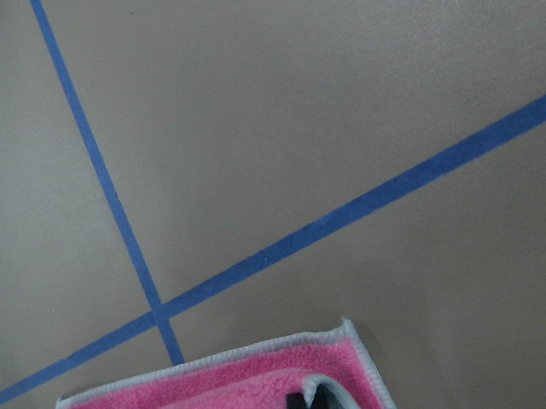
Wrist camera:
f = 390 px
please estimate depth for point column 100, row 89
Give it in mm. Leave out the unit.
277
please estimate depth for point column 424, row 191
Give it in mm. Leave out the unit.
187
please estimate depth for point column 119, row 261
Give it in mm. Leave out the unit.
268
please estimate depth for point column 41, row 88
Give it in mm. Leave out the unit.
304
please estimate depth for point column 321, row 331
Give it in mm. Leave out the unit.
208
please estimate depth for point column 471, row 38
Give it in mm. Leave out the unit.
179
